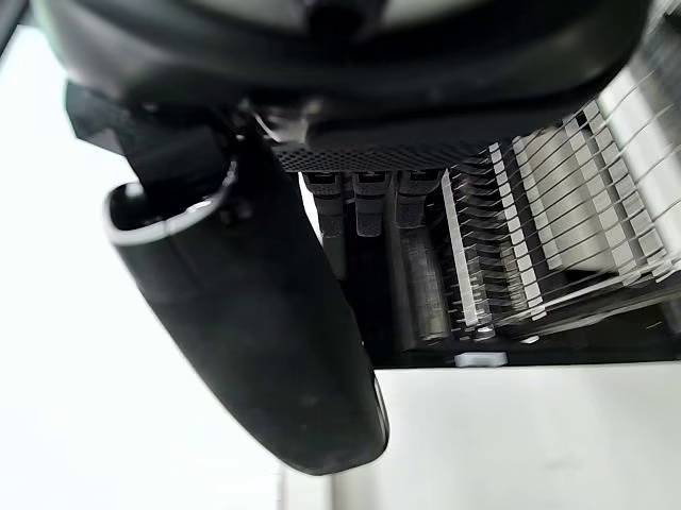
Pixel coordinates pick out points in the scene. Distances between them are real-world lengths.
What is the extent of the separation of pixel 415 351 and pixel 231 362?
348 millimetres

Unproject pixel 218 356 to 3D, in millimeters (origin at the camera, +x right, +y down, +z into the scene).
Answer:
(-25, 20, 64)

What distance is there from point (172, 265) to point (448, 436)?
37.7 cm

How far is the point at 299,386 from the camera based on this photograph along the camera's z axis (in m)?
0.073

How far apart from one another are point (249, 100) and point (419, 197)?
11.1cm

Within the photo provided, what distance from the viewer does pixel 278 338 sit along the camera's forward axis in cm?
6.5

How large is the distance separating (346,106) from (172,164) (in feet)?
0.099

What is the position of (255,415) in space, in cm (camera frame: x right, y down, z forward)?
(-2.0, 3.6, 7.4)

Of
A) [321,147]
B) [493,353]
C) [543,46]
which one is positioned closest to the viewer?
[543,46]

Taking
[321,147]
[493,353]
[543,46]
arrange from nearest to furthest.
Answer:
[543,46] < [321,147] < [493,353]

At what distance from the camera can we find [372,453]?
0.097 meters

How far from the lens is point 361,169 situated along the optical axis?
0.285ft

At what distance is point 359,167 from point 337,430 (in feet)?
0.228

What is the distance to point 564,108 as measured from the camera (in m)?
0.054

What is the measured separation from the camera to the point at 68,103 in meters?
0.052

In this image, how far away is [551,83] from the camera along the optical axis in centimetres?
4.9

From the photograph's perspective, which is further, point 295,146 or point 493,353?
point 493,353

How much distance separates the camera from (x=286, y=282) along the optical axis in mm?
62

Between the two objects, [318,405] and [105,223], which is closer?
[105,223]

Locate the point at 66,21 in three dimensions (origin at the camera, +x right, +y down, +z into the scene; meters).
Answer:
(-0.038, -0.033, 0.043)

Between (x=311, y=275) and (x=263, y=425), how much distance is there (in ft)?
0.129

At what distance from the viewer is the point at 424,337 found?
38.9cm

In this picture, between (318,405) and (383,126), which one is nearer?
(383,126)
